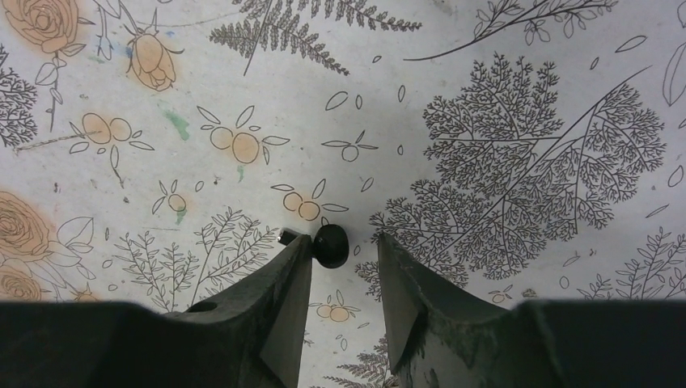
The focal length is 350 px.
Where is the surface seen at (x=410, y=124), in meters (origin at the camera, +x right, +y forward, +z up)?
(0.024, 0.130, 0.027)

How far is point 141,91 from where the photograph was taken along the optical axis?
5.17 inches

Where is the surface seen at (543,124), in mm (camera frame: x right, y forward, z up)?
(72, 127, 27)

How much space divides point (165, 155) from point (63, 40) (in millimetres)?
52

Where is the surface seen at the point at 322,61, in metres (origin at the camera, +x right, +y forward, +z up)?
(-0.008, 0.122, 0.048)

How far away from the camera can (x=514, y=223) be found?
14.6 cm

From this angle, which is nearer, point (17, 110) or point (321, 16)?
point (321, 16)

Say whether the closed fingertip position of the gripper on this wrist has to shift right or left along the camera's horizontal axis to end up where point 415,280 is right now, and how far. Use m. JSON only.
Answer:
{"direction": "right", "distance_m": 0.019}

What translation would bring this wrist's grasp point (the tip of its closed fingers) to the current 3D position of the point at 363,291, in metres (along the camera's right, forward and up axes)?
(0.009, 0.019, -0.027)

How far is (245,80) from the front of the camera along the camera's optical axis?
12.7 cm

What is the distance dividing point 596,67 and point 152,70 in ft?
0.51

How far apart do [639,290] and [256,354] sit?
0.18m

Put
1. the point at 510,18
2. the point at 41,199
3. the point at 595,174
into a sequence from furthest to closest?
the point at 41,199, the point at 595,174, the point at 510,18

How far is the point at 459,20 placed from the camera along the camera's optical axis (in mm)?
113

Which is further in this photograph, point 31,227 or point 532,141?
point 31,227

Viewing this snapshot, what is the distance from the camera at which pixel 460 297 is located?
8.0cm

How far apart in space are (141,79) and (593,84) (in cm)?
16.2

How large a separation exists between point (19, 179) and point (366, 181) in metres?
0.15

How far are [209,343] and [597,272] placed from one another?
0.557 ft

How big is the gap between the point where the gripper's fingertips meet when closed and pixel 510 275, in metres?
0.08

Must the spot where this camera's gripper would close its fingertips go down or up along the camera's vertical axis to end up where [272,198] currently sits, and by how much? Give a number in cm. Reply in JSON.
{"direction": "up", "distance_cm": 1.8}

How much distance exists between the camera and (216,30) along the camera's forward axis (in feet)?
0.39

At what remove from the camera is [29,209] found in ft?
0.53

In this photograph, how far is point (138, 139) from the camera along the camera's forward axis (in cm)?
14.0

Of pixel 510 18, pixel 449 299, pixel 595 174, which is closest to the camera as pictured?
pixel 449 299

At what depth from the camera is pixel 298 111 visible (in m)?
0.13

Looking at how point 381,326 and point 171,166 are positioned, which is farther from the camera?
point 381,326
